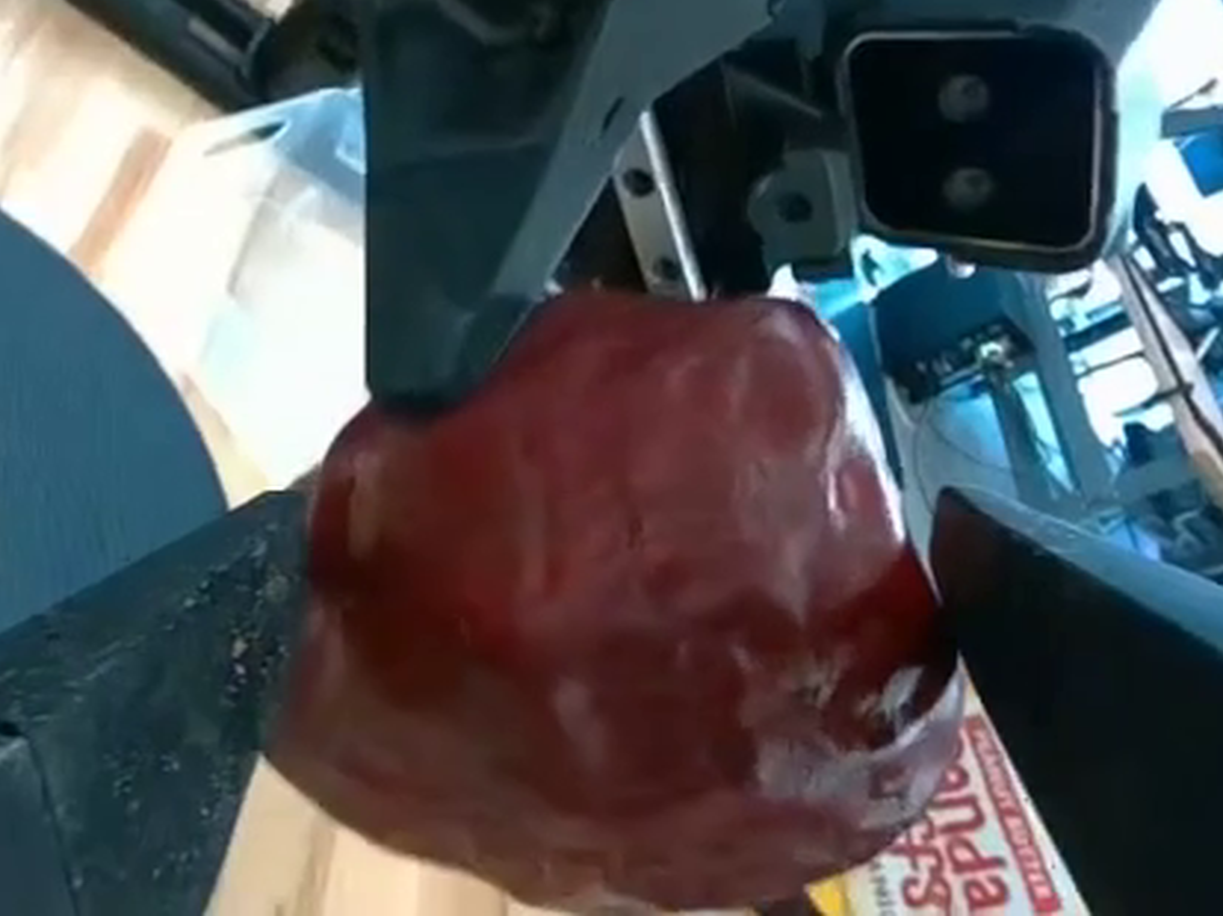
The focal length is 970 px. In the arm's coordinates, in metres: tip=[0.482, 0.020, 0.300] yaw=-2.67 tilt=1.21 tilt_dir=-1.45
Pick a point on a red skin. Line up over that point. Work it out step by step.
Red skin: pixel (615, 607)
Spot straight below the gripper: (641, 543)
Gap right in the image ≈ -0.012 m
Gap up in the image ≈ -0.014 m
Image right, in the arm's axes = (cos(yaw), sin(yaw)) = (cos(-2.67), sin(-2.67)) = (-0.891, -0.454)
Image up, in the arm's axes = (-sin(yaw), cos(yaw)) = (0.454, -0.891)
Move = gap right · image right + gap up · image up = -0.012 · (-0.891, -0.454) + (-0.014) · (0.454, -0.891) = (0.004, 0.018) m
Goal = tip + move = (0.482, 0.020) + (0.004, 0.018) = (0.486, 0.038) m
Length of the move = √(0.004² + 0.018²) = 0.018 m
Lined up before moving (within 0.02 m)? 0.018 < 0.02, so yes
